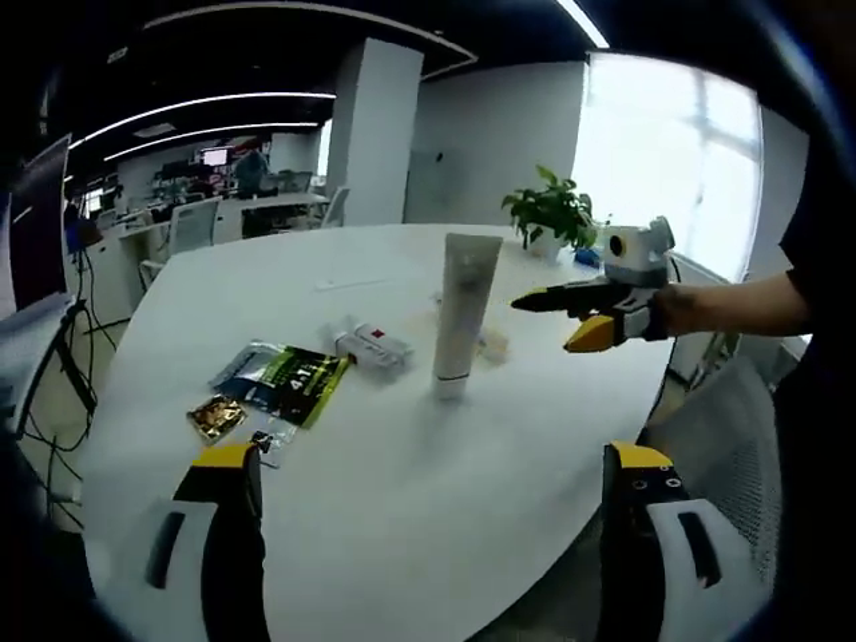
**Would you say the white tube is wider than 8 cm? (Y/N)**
N

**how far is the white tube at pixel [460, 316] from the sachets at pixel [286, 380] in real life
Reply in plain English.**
Roughly 21.9 cm.

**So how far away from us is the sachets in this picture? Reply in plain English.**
It's roughly 30.4 cm from the lens.

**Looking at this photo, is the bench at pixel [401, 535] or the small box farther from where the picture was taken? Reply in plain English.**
Looks like the small box.

